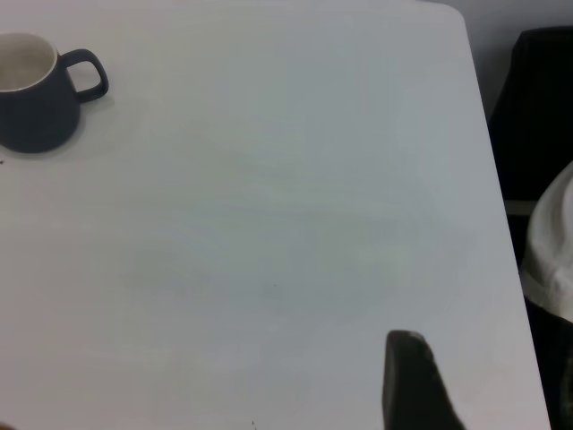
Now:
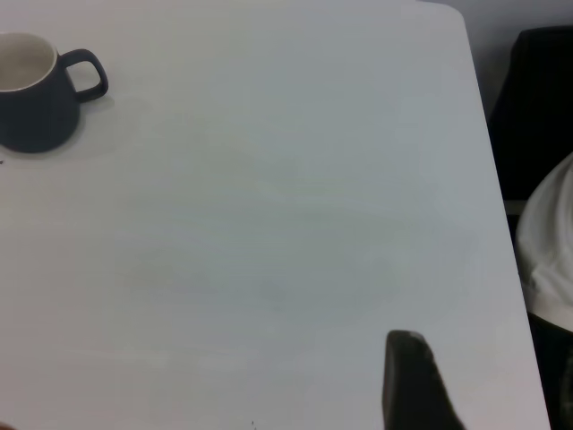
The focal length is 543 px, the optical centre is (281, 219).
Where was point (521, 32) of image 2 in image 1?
[522, 33]
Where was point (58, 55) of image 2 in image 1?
[58, 56]
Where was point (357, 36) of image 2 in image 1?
[357, 36]
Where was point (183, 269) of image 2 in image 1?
[183, 268]
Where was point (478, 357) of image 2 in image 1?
[477, 358]
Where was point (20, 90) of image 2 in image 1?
[20, 89]
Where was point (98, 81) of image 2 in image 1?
[99, 81]
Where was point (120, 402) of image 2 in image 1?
[119, 402]
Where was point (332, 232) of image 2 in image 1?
[332, 232]
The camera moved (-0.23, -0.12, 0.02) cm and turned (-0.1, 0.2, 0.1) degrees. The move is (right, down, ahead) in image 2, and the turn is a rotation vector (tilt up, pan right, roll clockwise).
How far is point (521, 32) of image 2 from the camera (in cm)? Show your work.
Match in image 1: (522, 33)
Lens distortion: small
With the camera's turn undone = (522, 33) rotated by (0.1, -0.2, -0.1) degrees = (520, 32)
Disparity in x = 520 - 521 = -1 px, too small to triangulate
Estimated depth: about 75.1 cm
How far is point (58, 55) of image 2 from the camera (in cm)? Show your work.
Match in image 1: (58, 56)
Lens distortion: small
With the camera's turn undone = (58, 56) rotated by (0.1, -0.2, -0.1) degrees = (55, 55)
Disparity in x = 55 - 58 = -3 px, too small to triangulate
Estimated depth: about 51.1 cm
